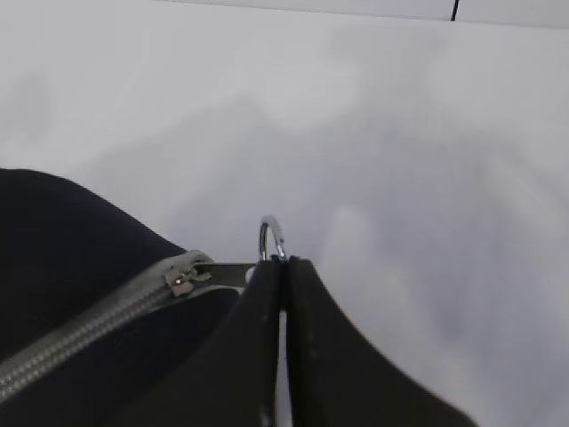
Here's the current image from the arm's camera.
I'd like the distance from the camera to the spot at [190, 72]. Maybe 42.4 centimetres.
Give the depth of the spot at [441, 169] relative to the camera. Around 32.7 centimetres.
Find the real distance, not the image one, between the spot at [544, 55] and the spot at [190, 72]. I'd say 30.8 centimetres.
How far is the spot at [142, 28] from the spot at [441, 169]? 33.9 centimetres
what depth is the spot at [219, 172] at Estimated at 36.5 centimetres.
